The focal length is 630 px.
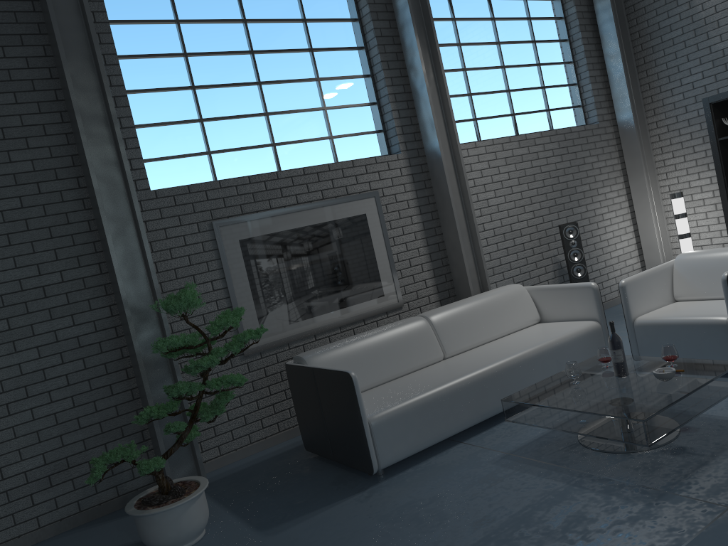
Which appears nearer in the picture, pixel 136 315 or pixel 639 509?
pixel 639 509

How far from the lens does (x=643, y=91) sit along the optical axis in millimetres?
7033

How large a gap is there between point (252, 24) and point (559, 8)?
3.81 meters

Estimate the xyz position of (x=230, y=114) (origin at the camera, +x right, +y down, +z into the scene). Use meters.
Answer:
(-1.04, -1.23, 4.91)

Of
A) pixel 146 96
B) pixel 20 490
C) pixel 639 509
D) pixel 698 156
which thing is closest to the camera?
pixel 639 509

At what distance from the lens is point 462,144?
5.91 m

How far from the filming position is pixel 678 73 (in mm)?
6676

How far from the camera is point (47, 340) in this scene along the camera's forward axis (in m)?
3.95

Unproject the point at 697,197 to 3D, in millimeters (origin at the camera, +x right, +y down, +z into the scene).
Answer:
(3601, -809, 6801)

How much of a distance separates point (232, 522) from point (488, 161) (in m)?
4.06

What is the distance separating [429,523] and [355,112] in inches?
144

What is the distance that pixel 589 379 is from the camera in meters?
3.59

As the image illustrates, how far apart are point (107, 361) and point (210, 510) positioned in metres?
1.19

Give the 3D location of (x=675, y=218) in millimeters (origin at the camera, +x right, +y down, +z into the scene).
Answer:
(3048, -533, 6178)

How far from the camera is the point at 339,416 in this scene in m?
3.72

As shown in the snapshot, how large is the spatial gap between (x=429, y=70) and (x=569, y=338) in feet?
8.50

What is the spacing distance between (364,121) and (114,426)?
3.21 m

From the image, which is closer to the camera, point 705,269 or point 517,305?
point 705,269

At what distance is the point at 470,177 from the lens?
5.94m

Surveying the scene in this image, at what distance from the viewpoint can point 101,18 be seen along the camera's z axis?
425cm

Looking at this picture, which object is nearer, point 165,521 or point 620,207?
point 165,521

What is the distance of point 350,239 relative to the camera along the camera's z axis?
5168 mm

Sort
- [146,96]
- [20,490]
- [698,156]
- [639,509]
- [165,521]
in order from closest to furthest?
[639,509] → [165,521] → [20,490] → [146,96] → [698,156]
